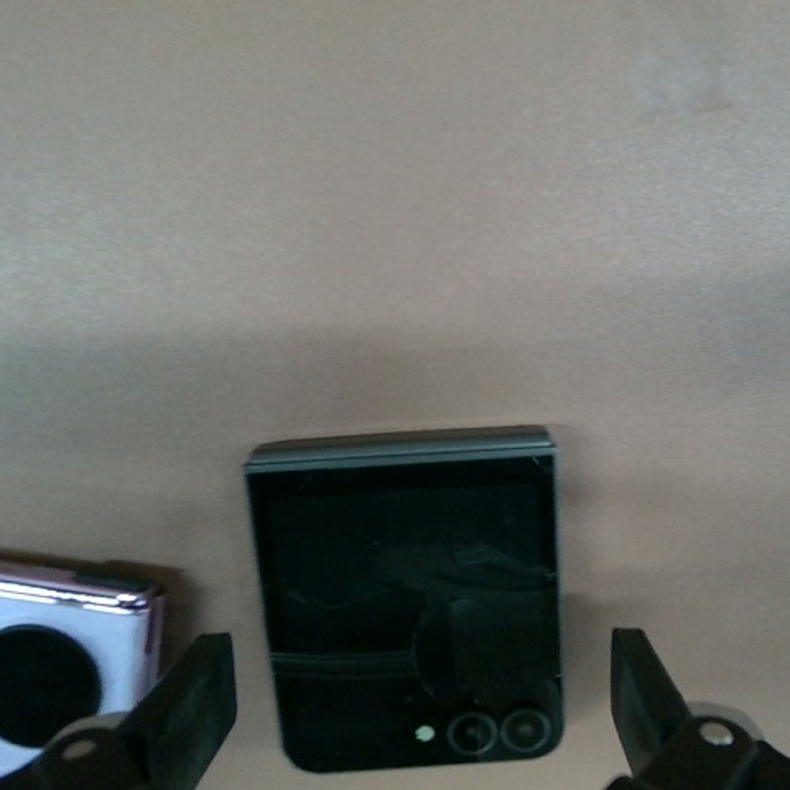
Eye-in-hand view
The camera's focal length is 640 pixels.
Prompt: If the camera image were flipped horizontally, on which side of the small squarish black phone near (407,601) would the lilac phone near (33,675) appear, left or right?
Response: right

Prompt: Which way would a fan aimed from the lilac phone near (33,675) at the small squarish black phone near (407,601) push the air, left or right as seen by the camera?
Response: right

